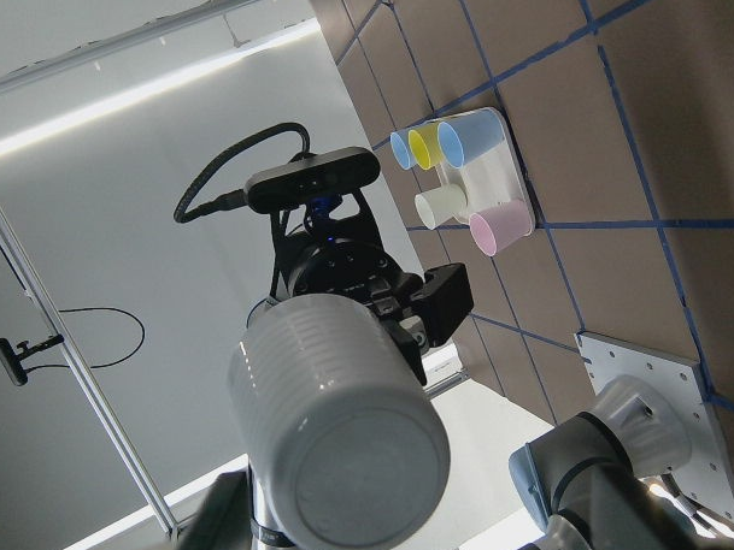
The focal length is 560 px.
The spot at pixel <324, 279> is at a depth of 34.4 centimeters.
The distance from the camera to the spot at pixel <247, 543> comes out to 14.3 centimeters.
The distance from the camera to the spot at pixel <309, 346> is 24.8 centimeters.
The scene depth at the spot at pixel <397, 178> is 144.7 centimeters.
Depth-wise, of the spot at pixel <504, 187> and the spot at pixel <710, 318>, the nearer is the spot at pixel <710, 318>.
